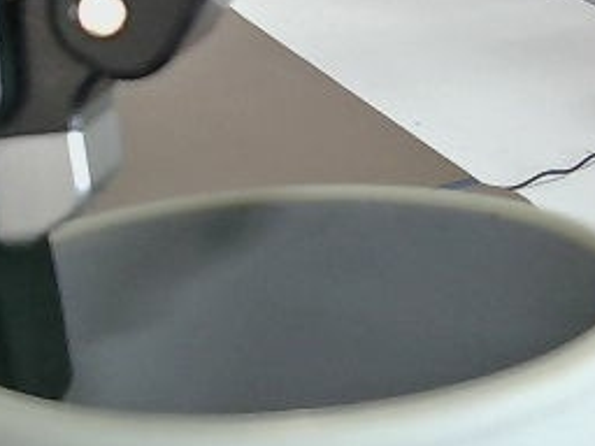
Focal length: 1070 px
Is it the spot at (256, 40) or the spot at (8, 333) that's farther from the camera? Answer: spot at (256, 40)
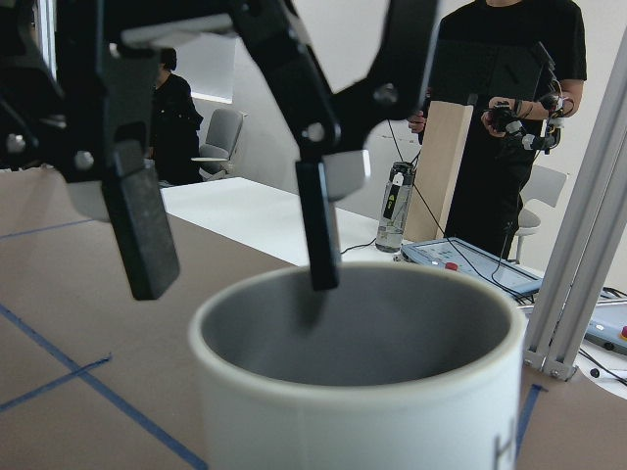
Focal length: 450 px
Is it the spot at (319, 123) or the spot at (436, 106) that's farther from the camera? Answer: spot at (436, 106)
